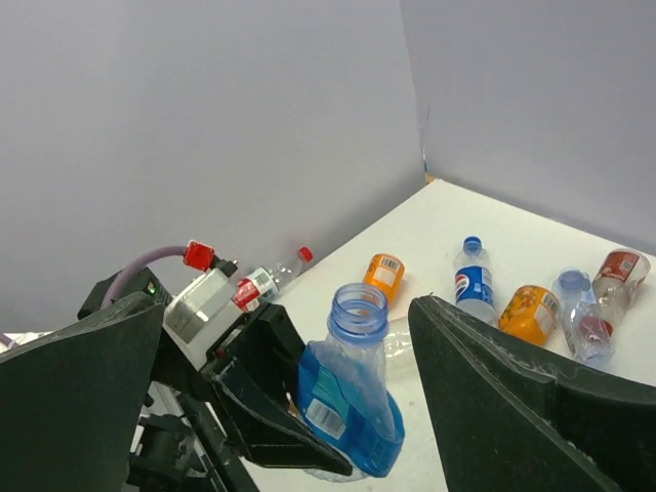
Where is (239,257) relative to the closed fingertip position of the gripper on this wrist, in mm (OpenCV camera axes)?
(-159, 5, 712)

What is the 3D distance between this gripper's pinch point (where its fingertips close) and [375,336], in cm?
10.9

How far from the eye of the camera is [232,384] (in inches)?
11.92

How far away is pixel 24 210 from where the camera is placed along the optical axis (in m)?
0.600

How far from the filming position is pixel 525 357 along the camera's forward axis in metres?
0.091

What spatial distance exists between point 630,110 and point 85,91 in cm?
77.7

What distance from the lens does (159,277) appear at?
77.2 centimetres

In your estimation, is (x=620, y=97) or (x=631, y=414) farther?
(x=620, y=97)

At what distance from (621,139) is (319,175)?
1.654 feet

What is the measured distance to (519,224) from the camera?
882mm

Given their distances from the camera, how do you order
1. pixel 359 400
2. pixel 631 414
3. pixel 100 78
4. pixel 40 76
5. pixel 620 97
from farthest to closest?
pixel 620 97 → pixel 100 78 → pixel 40 76 → pixel 359 400 → pixel 631 414

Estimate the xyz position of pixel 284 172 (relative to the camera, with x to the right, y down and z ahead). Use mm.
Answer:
(-85, -140, 851)

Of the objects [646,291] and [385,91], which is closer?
[646,291]

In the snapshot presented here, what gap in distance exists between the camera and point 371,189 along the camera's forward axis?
39.81 inches

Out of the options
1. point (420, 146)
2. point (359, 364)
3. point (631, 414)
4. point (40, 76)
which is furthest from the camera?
point (420, 146)

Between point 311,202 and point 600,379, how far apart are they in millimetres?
853

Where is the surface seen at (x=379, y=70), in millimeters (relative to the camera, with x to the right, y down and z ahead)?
(102, -350, 895)

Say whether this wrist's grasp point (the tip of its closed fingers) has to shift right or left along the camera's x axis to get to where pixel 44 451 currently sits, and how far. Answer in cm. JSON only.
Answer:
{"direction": "left", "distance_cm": 3.6}

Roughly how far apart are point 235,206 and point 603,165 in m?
0.620

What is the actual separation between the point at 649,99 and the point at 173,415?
77.0 centimetres

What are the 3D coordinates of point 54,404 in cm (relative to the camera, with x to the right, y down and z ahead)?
(-5.1, 3.0, 7.9)

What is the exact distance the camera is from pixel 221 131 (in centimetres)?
74.0

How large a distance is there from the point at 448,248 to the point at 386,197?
0.228 meters

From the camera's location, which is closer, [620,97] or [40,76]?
[40,76]

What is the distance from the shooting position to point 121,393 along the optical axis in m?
0.112

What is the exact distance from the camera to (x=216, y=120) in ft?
2.386

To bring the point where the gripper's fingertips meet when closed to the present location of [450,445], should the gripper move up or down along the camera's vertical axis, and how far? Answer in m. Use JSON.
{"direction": "down", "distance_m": 0.033}
